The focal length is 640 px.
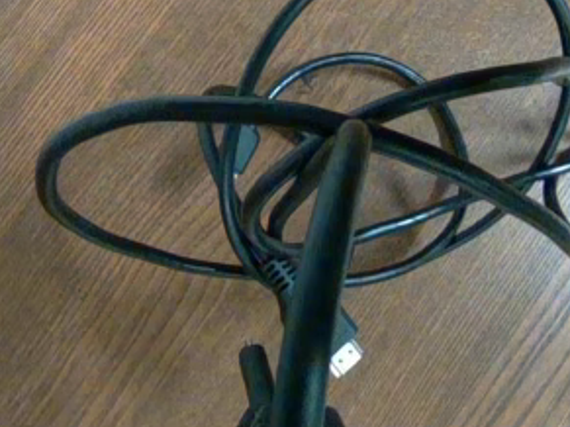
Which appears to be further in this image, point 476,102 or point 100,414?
point 476,102

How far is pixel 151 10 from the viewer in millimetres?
329

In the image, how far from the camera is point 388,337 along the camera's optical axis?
30.9cm

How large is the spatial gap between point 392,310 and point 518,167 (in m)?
0.097

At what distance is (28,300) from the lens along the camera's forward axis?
1.014 feet

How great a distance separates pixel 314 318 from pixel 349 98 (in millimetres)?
264

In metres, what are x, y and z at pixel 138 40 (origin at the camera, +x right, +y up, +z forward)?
(-0.075, 0.088, 0.327)

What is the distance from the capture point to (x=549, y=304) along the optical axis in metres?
0.312

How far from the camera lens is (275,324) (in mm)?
309

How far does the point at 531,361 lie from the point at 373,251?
0.095 meters

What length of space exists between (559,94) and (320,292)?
297 millimetres

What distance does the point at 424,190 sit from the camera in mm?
319

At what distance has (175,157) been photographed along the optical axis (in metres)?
0.319

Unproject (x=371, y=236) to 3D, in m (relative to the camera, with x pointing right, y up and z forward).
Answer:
(0.042, -0.011, 0.310)

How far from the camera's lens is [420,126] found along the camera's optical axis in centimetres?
32.3

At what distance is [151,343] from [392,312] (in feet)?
0.385

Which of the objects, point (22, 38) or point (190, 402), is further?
point (22, 38)

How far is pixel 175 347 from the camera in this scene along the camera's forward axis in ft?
1.008

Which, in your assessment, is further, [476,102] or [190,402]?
[476,102]

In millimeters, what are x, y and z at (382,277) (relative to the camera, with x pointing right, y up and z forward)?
(48, -31, 309)

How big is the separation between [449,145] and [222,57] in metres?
0.124
